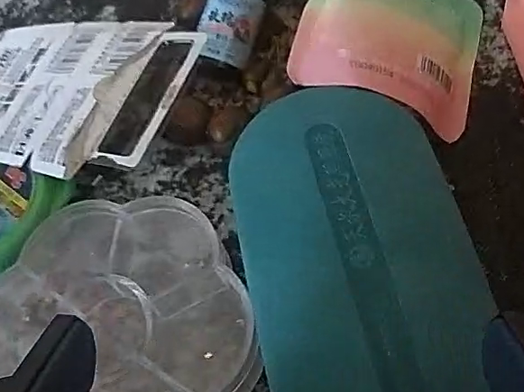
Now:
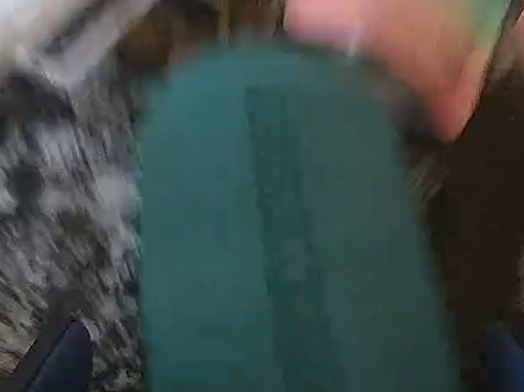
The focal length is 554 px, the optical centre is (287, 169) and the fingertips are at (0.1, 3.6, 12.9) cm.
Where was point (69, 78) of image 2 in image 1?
[132, 158]
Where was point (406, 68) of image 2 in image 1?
[404, 95]
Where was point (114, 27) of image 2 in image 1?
[158, 105]
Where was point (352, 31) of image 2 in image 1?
[350, 75]
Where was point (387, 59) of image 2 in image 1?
[387, 92]
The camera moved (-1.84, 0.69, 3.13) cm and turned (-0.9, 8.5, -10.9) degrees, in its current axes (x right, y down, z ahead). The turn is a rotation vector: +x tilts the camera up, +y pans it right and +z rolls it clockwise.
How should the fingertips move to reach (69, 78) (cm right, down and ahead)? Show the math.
In image 1: (132, 158)
Lens distortion: too large to triangulate
Estimated depth ≈ 14.5 cm
Right of the camera ≈ -6.1 cm
Down from the camera ≈ -2.5 cm
Offset = (right, down, depth) - fingertips = (-6.1, -2.5, 14.5) - (0.1, 3.6, 12.9) = (-6.2, -6.1, 1.6) cm
Would the fingertips close on that exact spot? no
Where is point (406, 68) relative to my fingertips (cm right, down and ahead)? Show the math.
In image 1: (404, 95)
Lens distortion: small
With the camera's turn undone = (404, 95) rotated by (0.9, -8.5, 10.9) degrees = (333, 103)
Parallax in x = 333 - 406 = -73 px
Pixels from centre = 333 - 287 = 46 px
Depth = (focal length · move right - pixels from centre · move ahead) / parallax = (554 · (-1.84) - 46 · 3.13) / (-73) = (-1019.36 - 143.98) / (-73) = -1163.34 / (-73) = 15.9 cm
Right of the camera = (x - centre x) · depth / focal length = (406 - 287) · 15.9 / 554 = 3.4 cm
Down from the camera = (y - centre y) · depth / focal length = (68 - 169) · 15.9 / 554 = -2.9 cm
Offset = (right, down, depth) - fingertips = (3.4, -2.9, 15.9) - (0.1, 3.6, 12.9) = (3.3, -6.5, 3.0) cm
Would the fingertips close on that exact spot? no
